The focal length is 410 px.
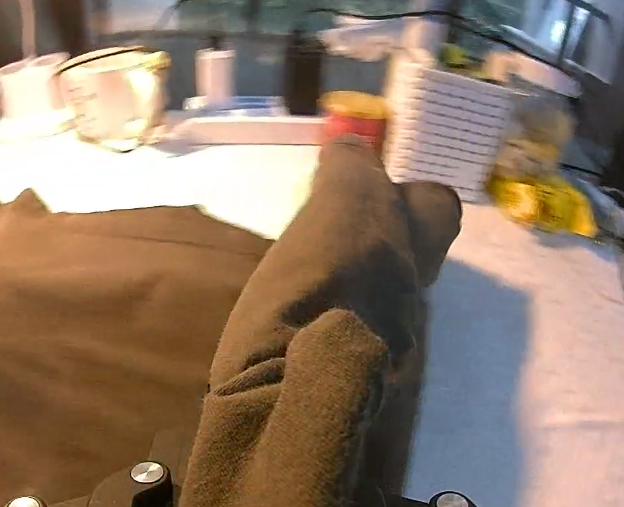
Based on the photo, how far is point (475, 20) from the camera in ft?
1.307

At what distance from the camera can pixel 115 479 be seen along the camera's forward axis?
0.066 meters

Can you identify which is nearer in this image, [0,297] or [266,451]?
[266,451]

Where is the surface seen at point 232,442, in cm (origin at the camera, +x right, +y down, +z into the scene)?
(-1.5, 3.8, 7.5)

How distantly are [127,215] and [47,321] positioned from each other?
10.3cm

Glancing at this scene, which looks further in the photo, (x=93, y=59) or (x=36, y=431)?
(x=93, y=59)

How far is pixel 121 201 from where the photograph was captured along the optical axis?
0.286m

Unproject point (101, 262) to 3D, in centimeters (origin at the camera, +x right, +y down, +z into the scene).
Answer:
(-11.8, 0.4, 20.8)

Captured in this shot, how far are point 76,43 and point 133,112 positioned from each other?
16.6 cm

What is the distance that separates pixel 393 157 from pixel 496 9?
0.268 m

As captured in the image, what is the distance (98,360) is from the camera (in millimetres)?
165

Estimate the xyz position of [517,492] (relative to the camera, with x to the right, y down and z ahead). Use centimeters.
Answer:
(11.1, 11.5, 16.2)

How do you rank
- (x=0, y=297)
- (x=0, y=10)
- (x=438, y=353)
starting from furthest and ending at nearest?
(x=0, y=10) > (x=438, y=353) > (x=0, y=297)

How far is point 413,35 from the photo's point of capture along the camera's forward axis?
31.6cm

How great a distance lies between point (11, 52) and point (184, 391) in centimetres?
45.9

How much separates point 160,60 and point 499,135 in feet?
0.981

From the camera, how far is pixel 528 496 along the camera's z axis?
6.32 inches

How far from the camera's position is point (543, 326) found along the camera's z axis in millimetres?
252

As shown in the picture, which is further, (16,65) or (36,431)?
(16,65)

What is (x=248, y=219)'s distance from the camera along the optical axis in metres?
0.291

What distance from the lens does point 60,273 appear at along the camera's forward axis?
0.188m

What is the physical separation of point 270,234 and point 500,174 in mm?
219

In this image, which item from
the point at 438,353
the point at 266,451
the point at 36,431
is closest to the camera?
the point at 266,451
